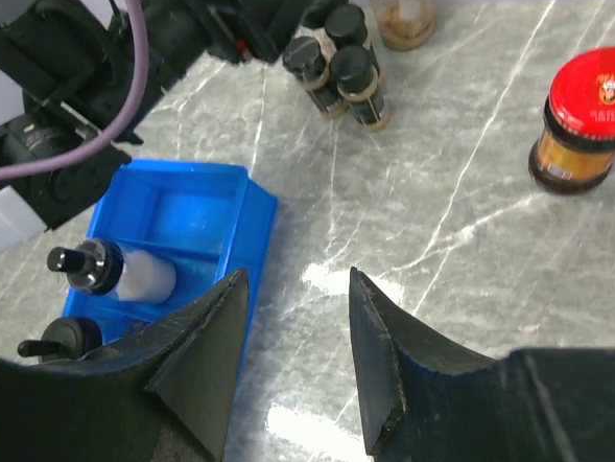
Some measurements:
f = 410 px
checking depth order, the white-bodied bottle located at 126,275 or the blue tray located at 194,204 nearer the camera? the white-bodied bottle
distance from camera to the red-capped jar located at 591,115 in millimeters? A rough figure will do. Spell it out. two hundred sixty-six millimetres
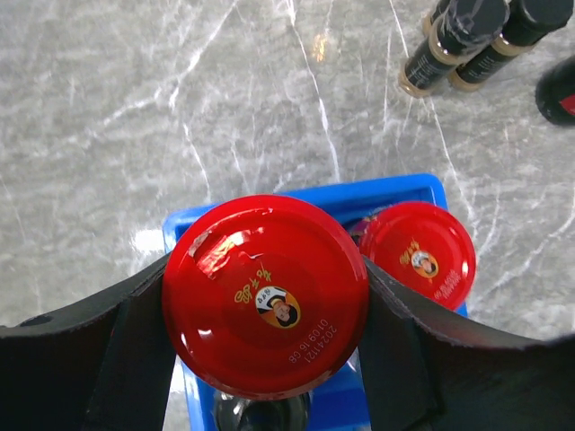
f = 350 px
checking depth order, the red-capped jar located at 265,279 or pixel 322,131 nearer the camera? the red-capped jar located at 265,279
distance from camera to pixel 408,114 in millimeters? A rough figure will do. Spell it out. three hundred forty-one millimetres
